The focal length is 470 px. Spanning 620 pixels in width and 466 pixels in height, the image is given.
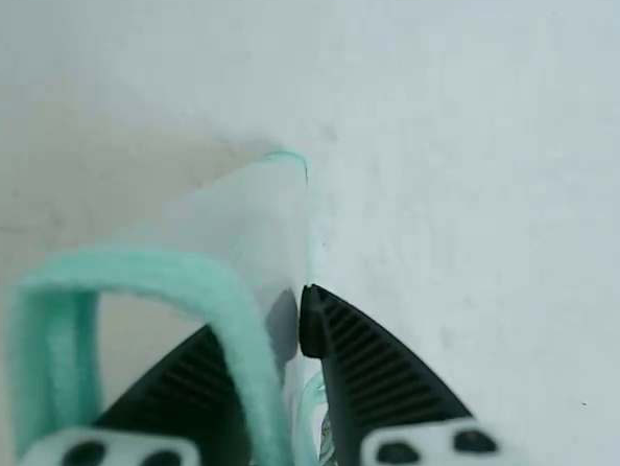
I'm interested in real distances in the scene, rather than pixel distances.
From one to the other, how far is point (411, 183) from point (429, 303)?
0.07m

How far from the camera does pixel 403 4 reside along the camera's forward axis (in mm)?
274

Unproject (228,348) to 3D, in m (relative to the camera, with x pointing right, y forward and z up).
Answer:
(-0.018, 0.105, -0.026)

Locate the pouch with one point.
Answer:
(249, 215)

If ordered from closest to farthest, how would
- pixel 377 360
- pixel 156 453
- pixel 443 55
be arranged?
pixel 156 453
pixel 377 360
pixel 443 55

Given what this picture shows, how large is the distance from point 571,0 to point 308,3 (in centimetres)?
15.3

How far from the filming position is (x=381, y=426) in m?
0.09

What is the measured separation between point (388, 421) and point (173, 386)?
0.04 metres

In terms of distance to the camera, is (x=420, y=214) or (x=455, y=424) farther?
(x=420, y=214)

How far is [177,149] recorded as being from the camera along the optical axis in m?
0.28

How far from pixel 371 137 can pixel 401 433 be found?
219 mm

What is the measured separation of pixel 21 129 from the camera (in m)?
0.29

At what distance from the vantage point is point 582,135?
27.5cm

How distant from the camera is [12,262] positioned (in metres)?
0.29

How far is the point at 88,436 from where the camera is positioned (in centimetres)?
7.7

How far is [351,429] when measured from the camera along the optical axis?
0.09 metres

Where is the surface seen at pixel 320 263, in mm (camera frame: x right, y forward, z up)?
(7, 284, -19)

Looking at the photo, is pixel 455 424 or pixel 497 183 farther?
pixel 497 183
